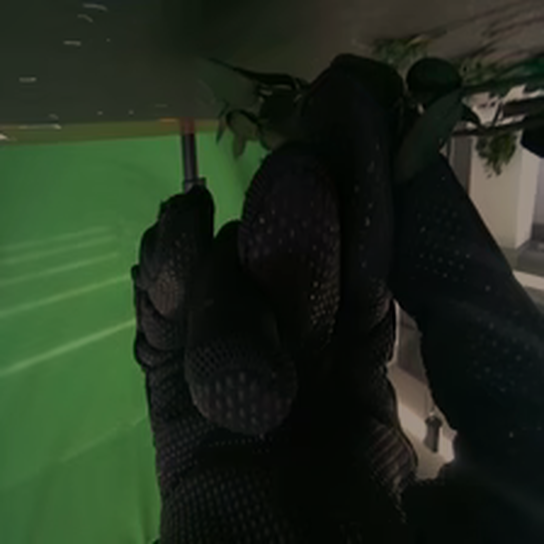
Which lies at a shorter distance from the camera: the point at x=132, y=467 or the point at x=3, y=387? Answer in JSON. {"estimate": "point at x=3, y=387"}
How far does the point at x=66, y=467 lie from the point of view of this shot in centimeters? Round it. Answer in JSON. {"estimate_cm": 108}
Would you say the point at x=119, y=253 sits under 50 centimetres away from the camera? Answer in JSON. {"estimate": false}
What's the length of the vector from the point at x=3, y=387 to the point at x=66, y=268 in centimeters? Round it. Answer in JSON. {"estimate_cm": 29}
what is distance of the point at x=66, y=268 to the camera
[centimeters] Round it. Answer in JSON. {"estimate_cm": 102}
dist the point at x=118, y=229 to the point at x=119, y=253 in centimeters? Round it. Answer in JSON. {"estimate_cm": 6}
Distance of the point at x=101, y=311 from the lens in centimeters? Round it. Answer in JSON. {"estimate_cm": 110}
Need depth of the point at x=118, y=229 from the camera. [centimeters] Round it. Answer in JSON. {"estimate_cm": 111}
